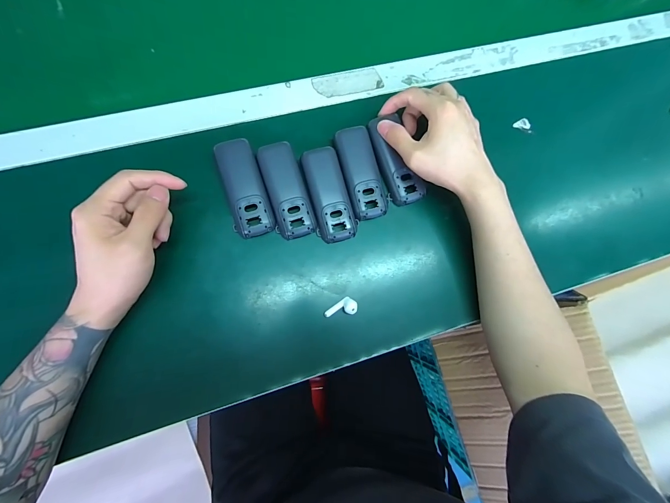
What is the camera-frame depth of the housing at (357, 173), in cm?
36.2
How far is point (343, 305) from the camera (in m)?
0.333
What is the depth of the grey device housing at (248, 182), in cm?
34.3
